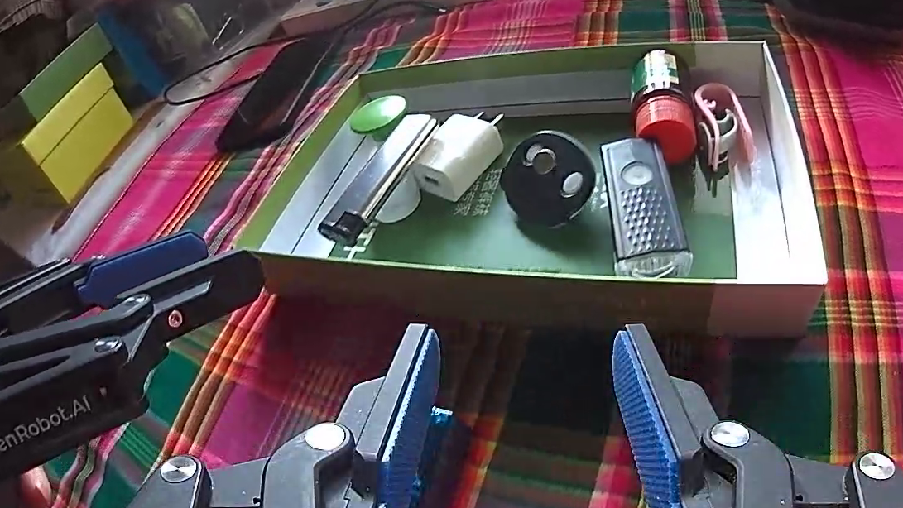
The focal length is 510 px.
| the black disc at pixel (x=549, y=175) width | 1.6 in |
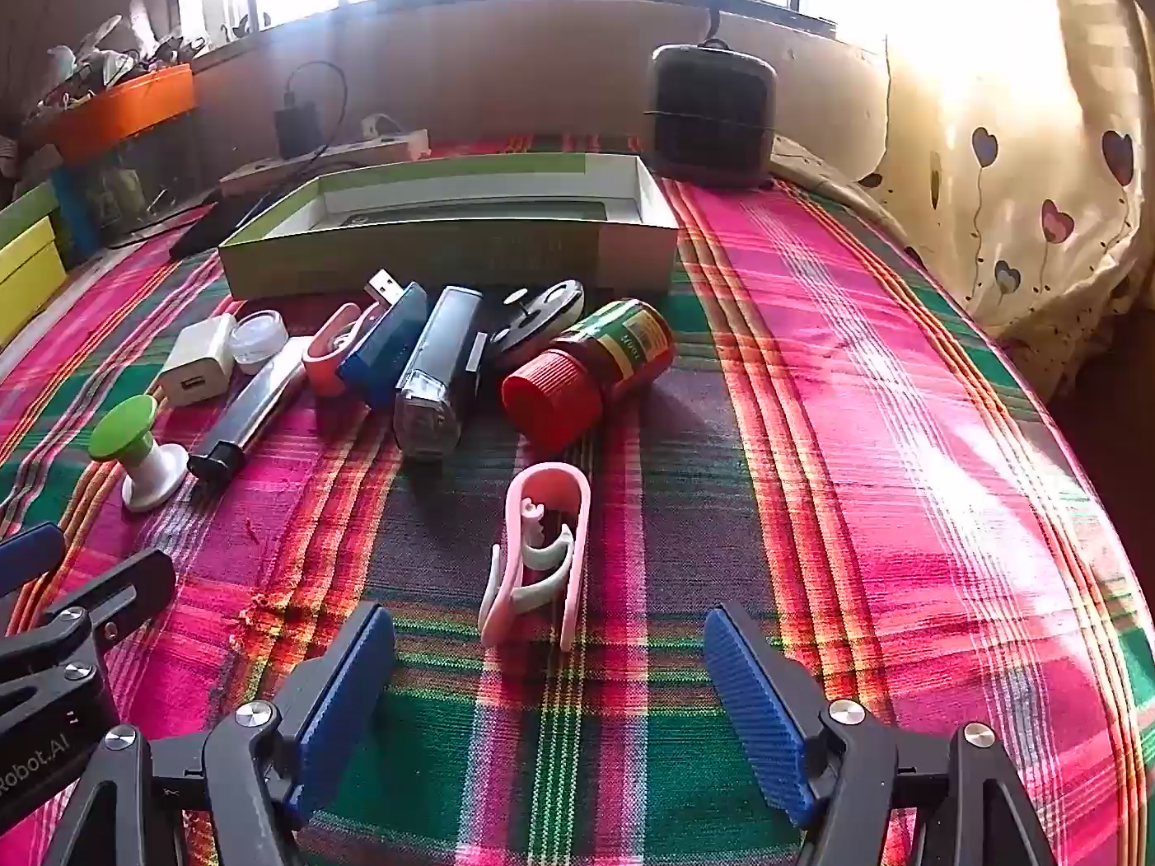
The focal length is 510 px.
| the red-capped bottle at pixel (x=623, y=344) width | 1.1 in |
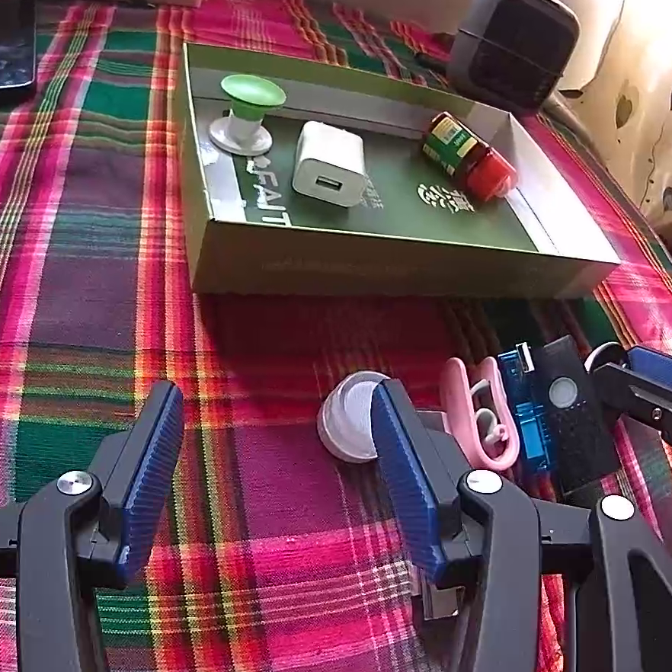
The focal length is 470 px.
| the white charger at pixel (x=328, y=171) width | 1.3 in |
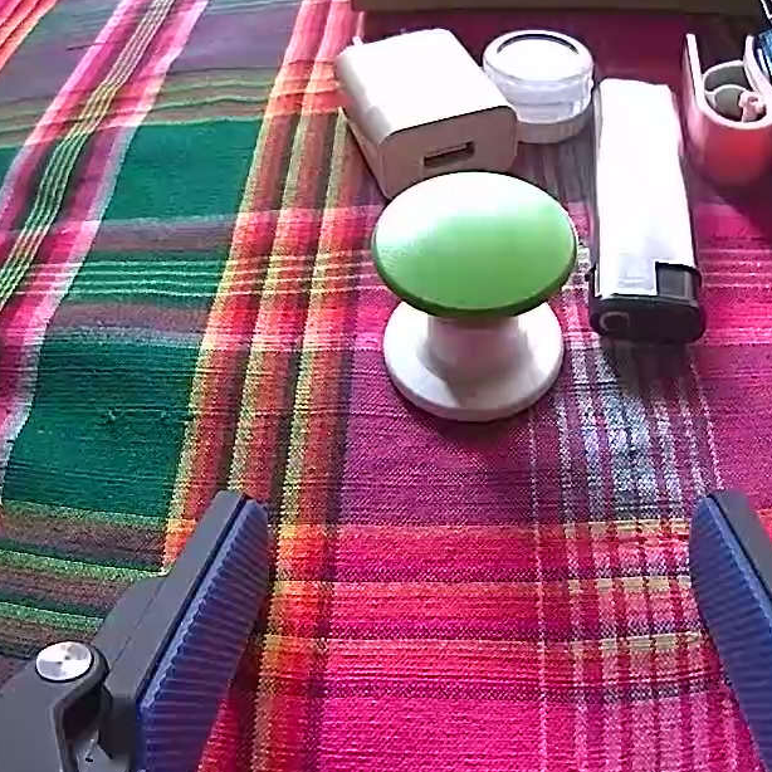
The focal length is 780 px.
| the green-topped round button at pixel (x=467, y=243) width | 1.3 in |
